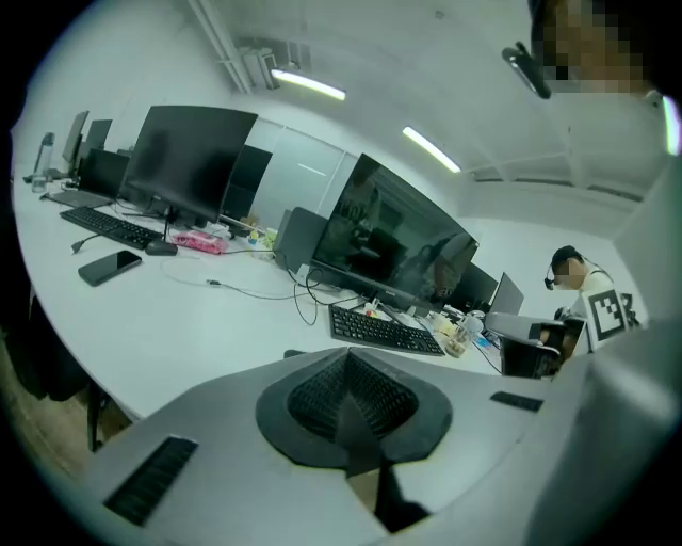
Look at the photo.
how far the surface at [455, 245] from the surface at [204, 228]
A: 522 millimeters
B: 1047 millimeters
B
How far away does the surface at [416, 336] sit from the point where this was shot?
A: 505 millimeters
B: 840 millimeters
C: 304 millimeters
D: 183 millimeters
A
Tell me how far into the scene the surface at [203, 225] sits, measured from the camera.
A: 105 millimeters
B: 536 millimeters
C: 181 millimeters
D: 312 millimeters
B
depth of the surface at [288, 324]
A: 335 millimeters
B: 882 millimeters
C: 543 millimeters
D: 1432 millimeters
A
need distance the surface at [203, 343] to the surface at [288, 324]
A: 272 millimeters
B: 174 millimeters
B
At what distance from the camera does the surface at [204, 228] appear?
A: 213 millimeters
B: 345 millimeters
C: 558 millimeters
C
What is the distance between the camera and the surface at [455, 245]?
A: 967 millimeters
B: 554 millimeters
B
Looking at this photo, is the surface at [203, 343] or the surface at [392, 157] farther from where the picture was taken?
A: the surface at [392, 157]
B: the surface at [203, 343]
A
